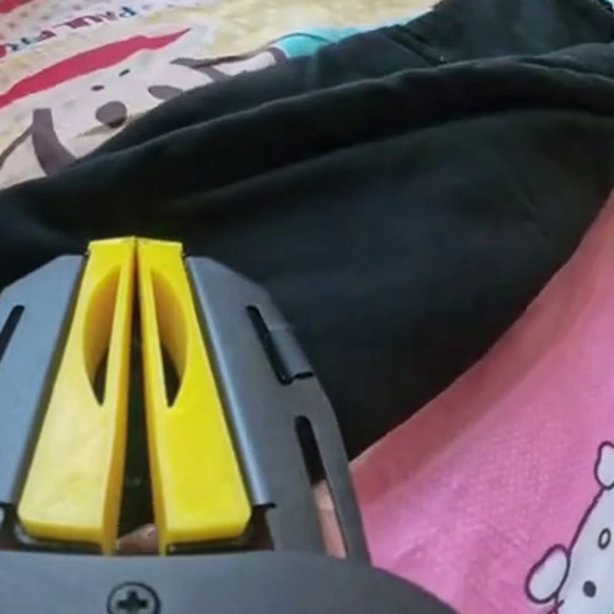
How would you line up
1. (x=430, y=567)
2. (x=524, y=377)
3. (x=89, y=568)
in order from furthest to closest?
1. (x=524, y=377)
2. (x=430, y=567)
3. (x=89, y=568)

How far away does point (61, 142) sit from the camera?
7.62 inches

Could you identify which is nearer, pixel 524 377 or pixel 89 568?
pixel 89 568

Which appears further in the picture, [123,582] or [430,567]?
[430,567]

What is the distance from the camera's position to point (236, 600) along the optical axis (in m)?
0.049

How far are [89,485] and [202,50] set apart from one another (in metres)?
0.293

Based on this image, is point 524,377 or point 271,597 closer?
point 271,597

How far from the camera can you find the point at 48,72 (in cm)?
22.7

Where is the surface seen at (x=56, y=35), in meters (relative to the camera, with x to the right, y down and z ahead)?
(-0.173, -0.206, 0.254)

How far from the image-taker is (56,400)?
0.069 m

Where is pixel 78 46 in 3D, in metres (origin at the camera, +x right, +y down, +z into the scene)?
(-0.149, -0.186, 0.248)

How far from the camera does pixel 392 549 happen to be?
0.133m

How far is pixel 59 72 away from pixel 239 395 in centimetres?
26.4

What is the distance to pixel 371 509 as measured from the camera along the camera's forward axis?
14.1cm

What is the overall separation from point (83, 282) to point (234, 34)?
27.5 centimetres

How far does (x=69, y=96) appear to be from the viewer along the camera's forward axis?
216 millimetres

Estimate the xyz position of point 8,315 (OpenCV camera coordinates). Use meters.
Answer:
(-0.061, 0.003, 0.078)

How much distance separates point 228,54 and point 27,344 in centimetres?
26.3

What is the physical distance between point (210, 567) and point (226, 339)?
0.048 metres

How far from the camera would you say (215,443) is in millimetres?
73

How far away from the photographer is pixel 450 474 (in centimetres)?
15.1

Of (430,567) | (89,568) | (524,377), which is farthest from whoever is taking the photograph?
(524,377)

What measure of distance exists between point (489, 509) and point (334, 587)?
0.113 meters
